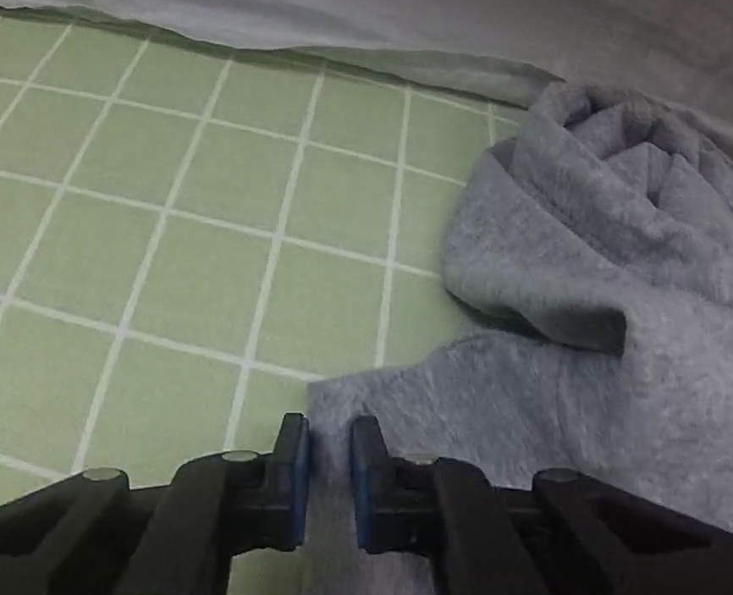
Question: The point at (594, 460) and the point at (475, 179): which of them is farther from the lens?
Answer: The point at (475, 179)

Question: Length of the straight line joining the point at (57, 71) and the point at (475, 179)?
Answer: Approximately 17.1 cm

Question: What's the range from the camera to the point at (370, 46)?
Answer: Approximately 25.3 cm

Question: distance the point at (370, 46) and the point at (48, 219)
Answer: Approximately 14.8 cm

